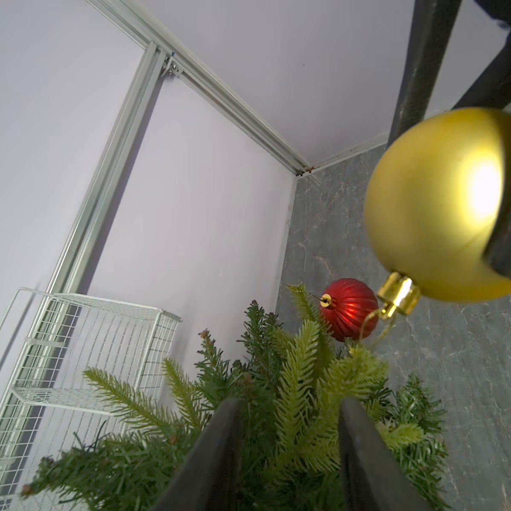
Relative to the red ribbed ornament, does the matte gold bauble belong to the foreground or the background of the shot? the foreground
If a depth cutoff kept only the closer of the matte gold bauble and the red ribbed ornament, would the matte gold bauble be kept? yes
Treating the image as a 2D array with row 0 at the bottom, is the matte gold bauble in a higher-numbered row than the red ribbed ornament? yes
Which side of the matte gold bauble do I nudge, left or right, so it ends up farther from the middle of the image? left
